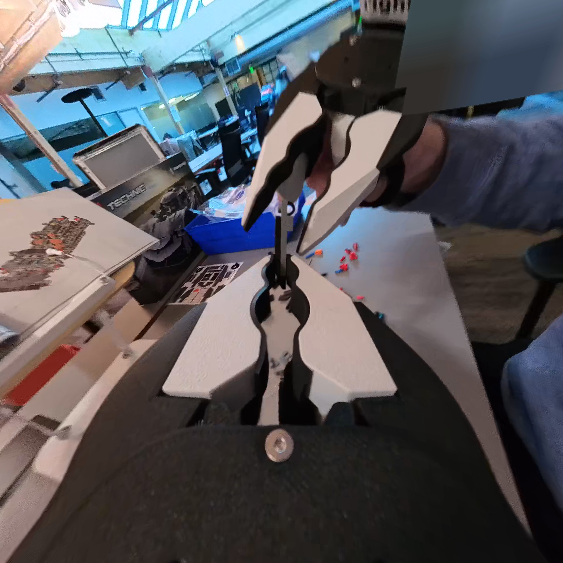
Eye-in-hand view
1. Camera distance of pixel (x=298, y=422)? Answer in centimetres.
roughly 27.7 cm
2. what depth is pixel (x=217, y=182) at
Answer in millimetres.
roughly 2563 mm
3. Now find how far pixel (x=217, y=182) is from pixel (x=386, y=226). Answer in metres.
roughly 2.436 m
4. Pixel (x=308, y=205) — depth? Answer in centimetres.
roughly 72.7 cm
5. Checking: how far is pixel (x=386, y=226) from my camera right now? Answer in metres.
roughly 0.521 m
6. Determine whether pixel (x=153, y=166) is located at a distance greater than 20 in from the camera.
yes
